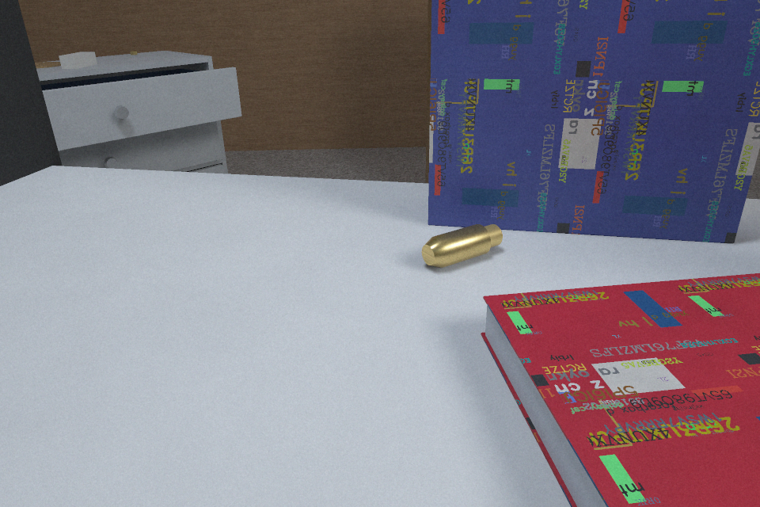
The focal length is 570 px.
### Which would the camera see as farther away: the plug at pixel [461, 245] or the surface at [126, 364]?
The plug at pixel [461, 245].

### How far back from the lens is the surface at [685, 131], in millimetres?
335 millimetres.

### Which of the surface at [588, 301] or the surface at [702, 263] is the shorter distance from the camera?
The surface at [588, 301].

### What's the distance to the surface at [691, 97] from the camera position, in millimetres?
327 millimetres.

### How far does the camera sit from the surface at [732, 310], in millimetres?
246 millimetres.

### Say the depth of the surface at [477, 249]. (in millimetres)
337 millimetres.

